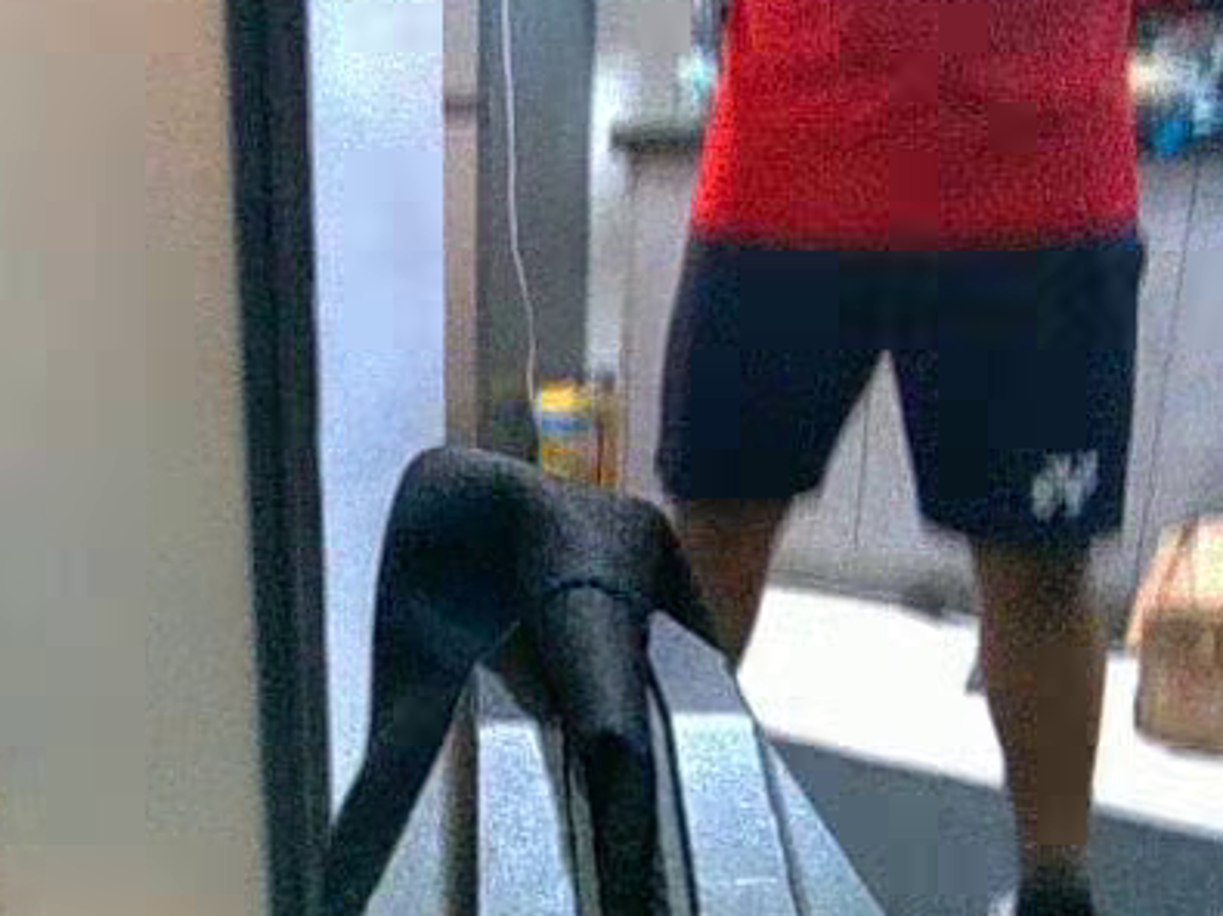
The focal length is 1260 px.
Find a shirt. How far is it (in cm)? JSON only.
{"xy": [927, 35], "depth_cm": 94.8}
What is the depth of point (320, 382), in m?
1.042
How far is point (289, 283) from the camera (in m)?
0.991
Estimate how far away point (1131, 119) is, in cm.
98.0
